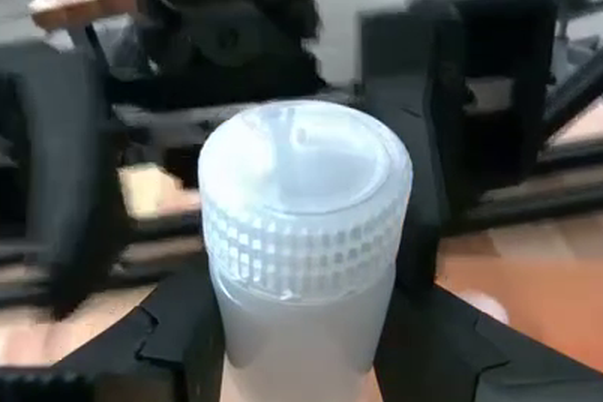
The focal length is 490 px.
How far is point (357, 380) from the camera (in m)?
0.094
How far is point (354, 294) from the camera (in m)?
0.074
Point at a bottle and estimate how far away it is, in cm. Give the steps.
Position in the image: (305, 173)
Edges: (210, 266), (393, 266)
Size in the image = 393 − 210 = 183 px
Real size ≈ 2.9 cm
Distance = focal length × real size ÷ size in the image = 490 × 2.9 ÷ 183 = 7.8 cm
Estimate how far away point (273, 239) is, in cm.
6.8
